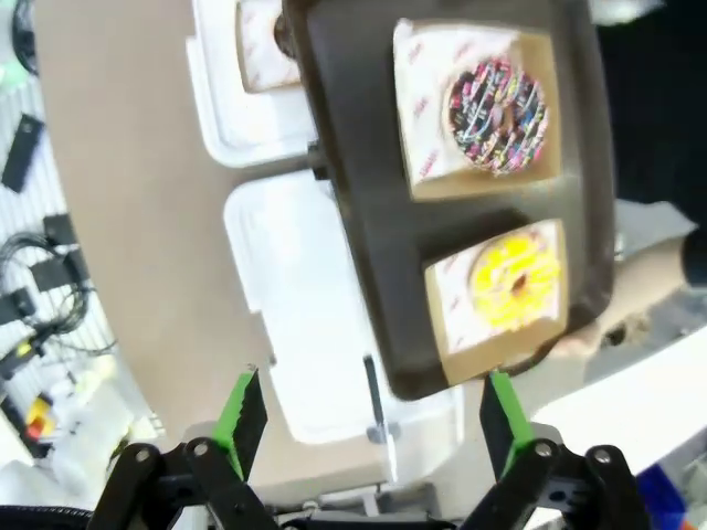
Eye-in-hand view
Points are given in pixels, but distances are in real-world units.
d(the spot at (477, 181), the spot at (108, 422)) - 79.1 centimeters
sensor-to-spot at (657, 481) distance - 211.1 centimeters
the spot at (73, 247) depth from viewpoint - 62.8 centimeters
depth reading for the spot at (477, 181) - 31.7 centimeters
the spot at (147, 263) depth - 53.4 centimeters
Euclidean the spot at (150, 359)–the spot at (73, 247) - 27.8 centimeters
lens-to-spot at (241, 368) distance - 61.9 centimeters
